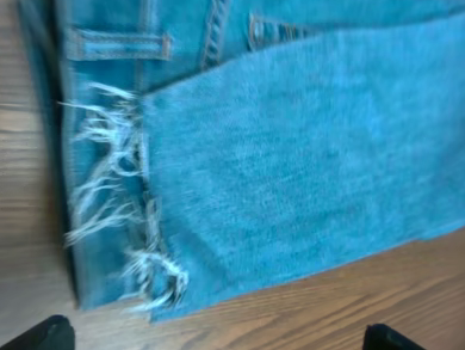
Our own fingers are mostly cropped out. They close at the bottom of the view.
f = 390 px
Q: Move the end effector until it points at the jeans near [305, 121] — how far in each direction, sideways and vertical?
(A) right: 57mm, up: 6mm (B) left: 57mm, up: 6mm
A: A
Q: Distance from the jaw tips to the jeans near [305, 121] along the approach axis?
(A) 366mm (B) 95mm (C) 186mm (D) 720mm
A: C
